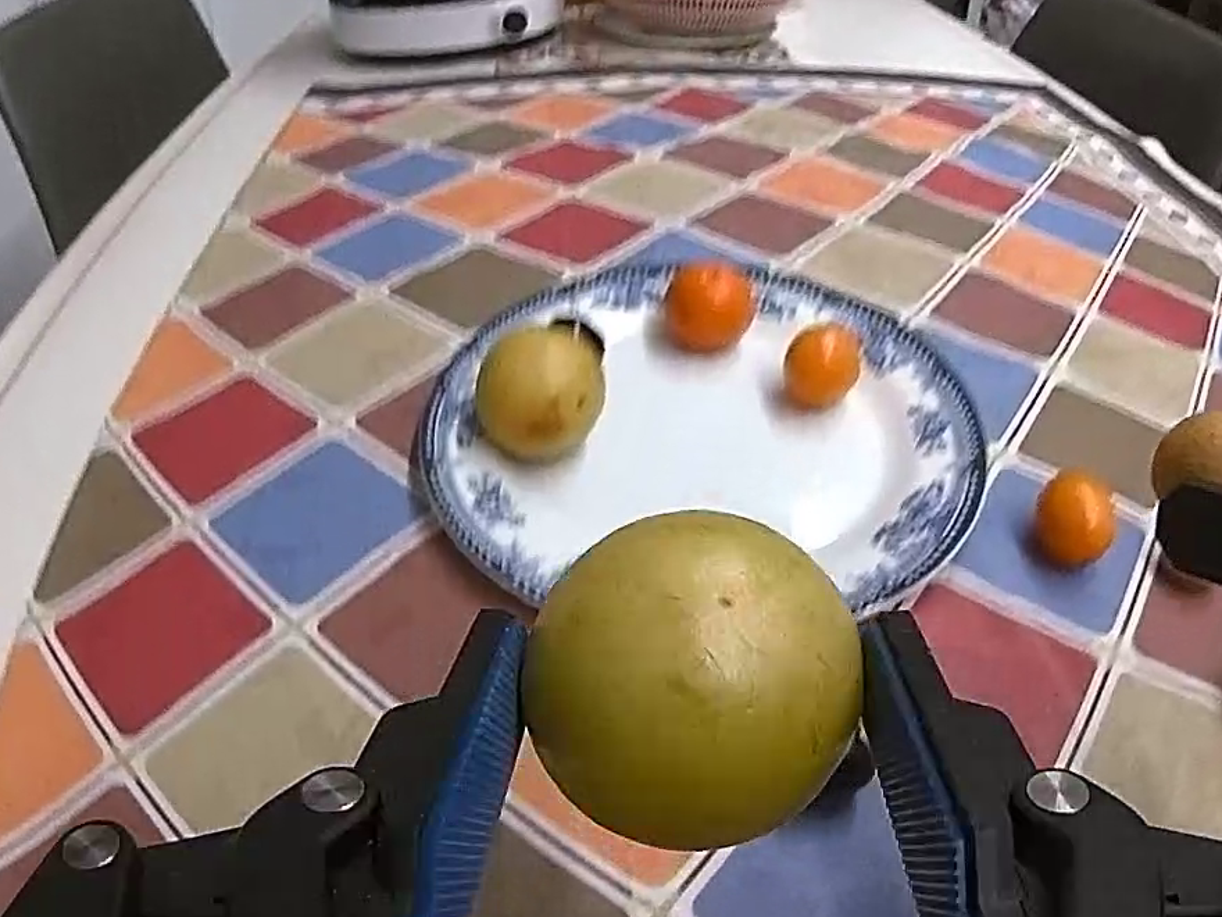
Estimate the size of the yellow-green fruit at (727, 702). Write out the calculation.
Physical size ≈ 4.2 cm
Opposite edges: (550, 591), (833, 769)
Size in the image = √((833 - 550)² + (769 - 591)²) = 334 px
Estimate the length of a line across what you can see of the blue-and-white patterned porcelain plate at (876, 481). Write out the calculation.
Physical size ≈ 21.8 cm
Opposite edges: (419, 428), (985, 447)
Size in the image = √((985 - 419)² + (447 - 428)²) = 566 px
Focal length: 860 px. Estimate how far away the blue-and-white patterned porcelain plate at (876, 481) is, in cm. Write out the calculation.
Distance from the camera = focal length × physical size / size in the image = 860 × 21.8 / 566 = 33.1 cm
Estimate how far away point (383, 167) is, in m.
0.542
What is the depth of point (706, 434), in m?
0.335
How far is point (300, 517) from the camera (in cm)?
29.2
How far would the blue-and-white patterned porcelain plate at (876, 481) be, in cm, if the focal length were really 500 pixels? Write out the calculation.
Distance from the camera = focal length × physical size / size in the image = 500 × 21.8 / 566 = 19.3 cm
